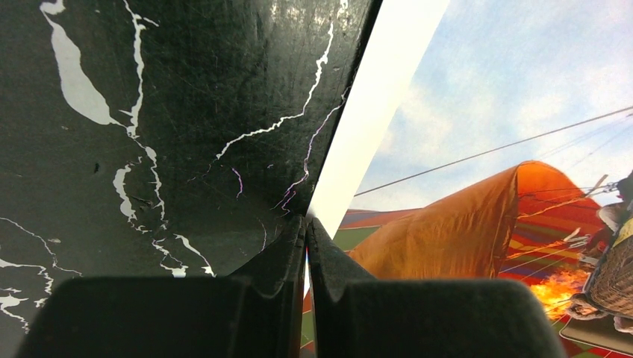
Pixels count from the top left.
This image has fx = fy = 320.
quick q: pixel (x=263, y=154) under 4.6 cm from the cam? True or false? False.
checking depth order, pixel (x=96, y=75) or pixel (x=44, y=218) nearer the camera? Pixel (x=96, y=75), by the look of it.
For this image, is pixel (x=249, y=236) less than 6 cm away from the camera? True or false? False.
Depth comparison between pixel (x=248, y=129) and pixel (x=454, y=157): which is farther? It's pixel (x=454, y=157).
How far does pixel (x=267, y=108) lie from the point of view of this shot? Pixel (x=267, y=108) sits about 10.0 cm away.
